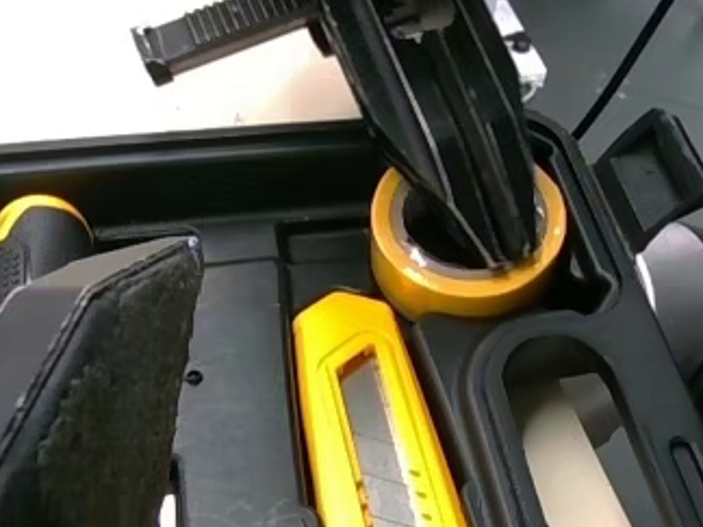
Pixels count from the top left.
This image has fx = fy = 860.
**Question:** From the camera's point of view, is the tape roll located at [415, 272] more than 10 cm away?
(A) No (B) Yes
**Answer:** B

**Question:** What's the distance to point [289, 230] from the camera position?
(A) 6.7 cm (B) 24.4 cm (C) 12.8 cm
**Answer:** B

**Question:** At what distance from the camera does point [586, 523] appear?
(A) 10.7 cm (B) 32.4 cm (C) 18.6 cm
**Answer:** C

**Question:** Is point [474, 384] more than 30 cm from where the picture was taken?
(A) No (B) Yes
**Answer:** A

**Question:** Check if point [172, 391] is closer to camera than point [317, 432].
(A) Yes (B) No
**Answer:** A

